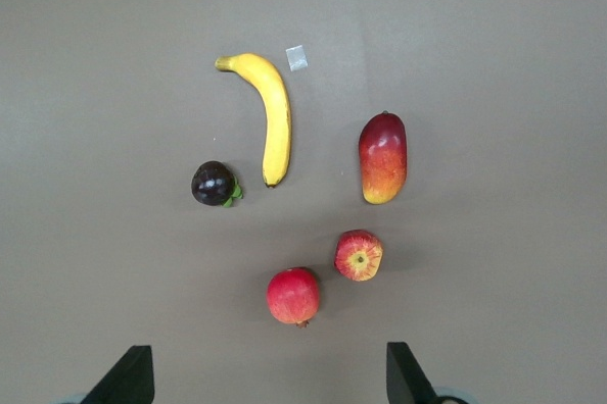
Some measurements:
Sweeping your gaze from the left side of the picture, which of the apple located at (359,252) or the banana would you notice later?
the apple
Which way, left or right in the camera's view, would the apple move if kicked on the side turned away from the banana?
left
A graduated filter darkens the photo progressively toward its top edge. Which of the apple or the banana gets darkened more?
the banana
